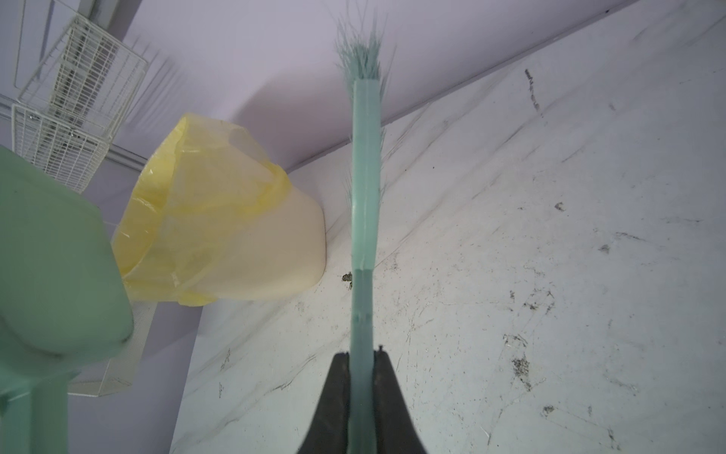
[INFO] d_depth(the surface at (267,398), the surface at (585,280)) (cm): 21
[INFO] farther item, the surface at (373,216) vs the surface at (124,431): surface at (124,431)
[INFO] measured distance the surface at (373,216) to the surface at (124,431) (cm): 86
